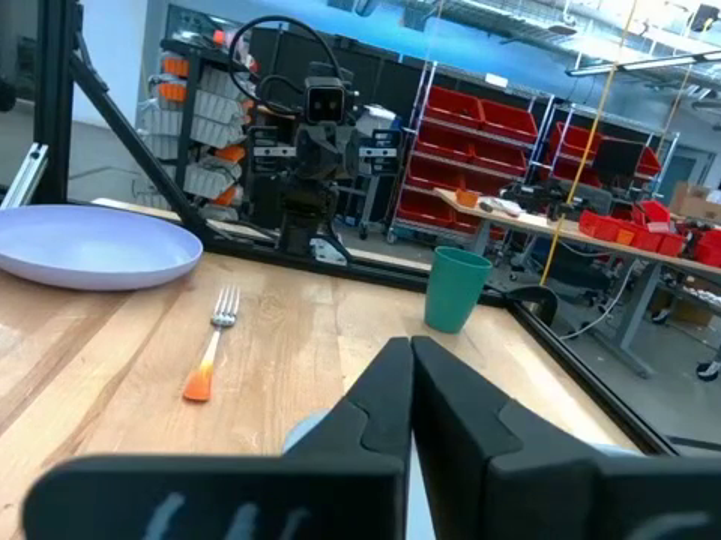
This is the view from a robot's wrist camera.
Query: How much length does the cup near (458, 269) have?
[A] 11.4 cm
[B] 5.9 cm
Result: [A]
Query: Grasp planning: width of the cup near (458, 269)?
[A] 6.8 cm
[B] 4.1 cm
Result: [A]
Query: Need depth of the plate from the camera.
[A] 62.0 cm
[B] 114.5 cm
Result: [A]
